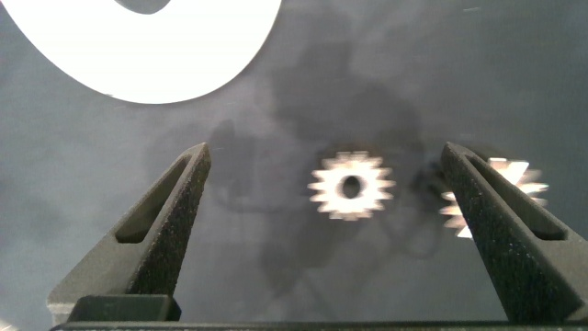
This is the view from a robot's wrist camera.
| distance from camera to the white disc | 15.5 centimeters |
